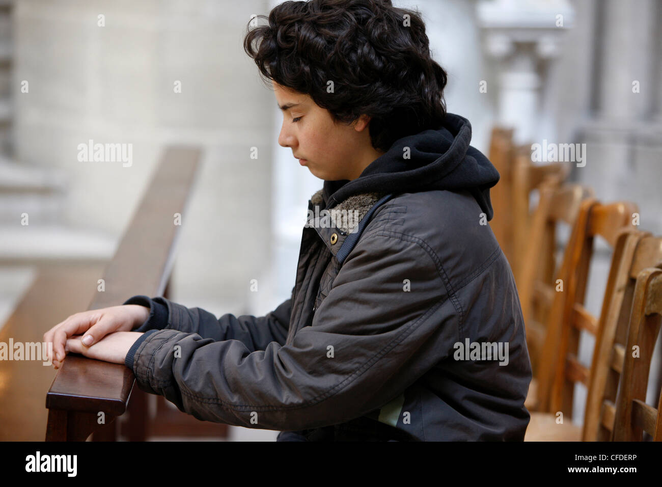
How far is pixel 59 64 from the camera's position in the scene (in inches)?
159

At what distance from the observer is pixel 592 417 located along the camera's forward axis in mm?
1556

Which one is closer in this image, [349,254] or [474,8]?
[349,254]

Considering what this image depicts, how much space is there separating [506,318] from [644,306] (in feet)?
0.86

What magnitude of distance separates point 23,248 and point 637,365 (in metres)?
3.18

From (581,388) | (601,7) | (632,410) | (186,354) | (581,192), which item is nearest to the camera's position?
(186,354)

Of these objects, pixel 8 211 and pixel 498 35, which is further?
pixel 498 35

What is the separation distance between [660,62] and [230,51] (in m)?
2.22

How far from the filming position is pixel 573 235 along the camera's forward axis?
1886 millimetres

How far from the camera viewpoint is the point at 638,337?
1.29 meters

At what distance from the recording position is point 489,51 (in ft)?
16.3

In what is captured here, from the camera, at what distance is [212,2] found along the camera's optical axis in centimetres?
379

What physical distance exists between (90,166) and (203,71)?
82cm

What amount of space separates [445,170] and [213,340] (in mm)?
441

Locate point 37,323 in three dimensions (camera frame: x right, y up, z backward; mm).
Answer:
(-726, -198, -1849)

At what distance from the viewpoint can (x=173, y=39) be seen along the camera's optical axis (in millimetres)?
3836

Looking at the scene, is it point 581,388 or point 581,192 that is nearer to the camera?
point 581,192

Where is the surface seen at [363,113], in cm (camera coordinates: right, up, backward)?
(5, 20, -117)

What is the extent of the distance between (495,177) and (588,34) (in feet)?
12.5

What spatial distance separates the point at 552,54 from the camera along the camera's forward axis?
459cm

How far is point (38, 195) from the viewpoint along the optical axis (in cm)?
395

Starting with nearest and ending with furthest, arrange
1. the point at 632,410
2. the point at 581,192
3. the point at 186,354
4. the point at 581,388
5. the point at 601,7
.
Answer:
the point at 186,354
the point at 632,410
the point at 581,192
the point at 581,388
the point at 601,7

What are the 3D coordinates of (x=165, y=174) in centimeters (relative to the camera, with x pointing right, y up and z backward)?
(-49, 20, -221)
